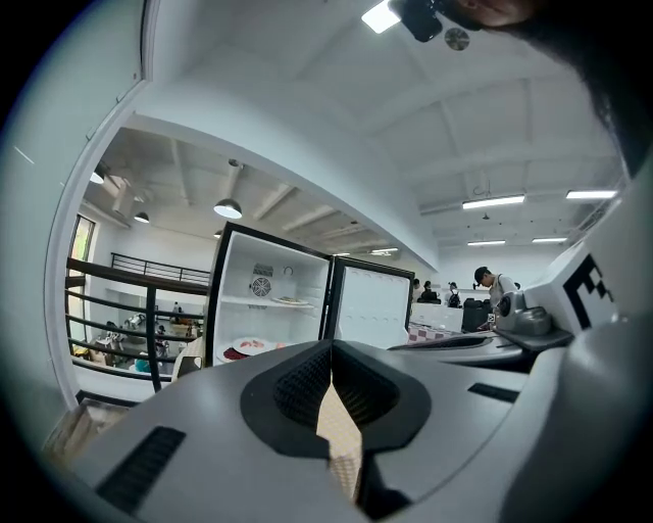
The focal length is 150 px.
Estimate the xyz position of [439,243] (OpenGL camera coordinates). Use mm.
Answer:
(4095, 703, -4934)

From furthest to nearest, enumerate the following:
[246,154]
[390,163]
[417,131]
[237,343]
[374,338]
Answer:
1. [390,163]
2. [417,131]
3. [246,154]
4. [374,338]
5. [237,343]

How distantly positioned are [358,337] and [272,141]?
1784 millimetres

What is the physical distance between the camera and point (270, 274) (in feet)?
2.197

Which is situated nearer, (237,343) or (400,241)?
(237,343)

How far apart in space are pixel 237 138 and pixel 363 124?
79.78 inches

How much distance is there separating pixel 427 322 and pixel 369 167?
2458mm

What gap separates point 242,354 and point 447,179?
4.211 meters

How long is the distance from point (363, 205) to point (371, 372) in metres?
2.305

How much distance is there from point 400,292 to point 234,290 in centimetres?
71.7

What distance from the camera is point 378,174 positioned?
2.455 metres

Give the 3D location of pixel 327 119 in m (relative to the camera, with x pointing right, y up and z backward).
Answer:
(-0.010, 2.062, -1.738)

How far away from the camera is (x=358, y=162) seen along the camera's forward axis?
2.112 m

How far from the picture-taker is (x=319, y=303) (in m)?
0.606

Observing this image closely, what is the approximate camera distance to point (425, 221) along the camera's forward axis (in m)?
4.085

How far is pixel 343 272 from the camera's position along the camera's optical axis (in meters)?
0.597

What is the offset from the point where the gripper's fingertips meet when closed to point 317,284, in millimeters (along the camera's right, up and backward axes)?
(-49, -37, -526)

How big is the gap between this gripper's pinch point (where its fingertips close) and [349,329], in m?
0.524

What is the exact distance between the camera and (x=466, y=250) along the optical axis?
438.1cm

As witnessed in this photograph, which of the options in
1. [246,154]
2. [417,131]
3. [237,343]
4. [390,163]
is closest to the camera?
[237,343]

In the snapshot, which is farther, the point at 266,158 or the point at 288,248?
the point at 266,158

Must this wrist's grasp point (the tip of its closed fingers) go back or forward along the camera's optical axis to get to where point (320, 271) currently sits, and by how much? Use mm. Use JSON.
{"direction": "forward", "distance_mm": 527}

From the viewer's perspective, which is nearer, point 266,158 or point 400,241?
point 266,158

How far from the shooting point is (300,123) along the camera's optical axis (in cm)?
146.6

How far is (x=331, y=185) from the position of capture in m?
1.736

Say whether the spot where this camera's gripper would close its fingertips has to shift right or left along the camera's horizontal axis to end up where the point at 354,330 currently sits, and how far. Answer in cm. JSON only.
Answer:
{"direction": "right", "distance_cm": 10.0}

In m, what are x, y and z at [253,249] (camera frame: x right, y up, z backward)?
(-0.265, 0.046, -0.520)
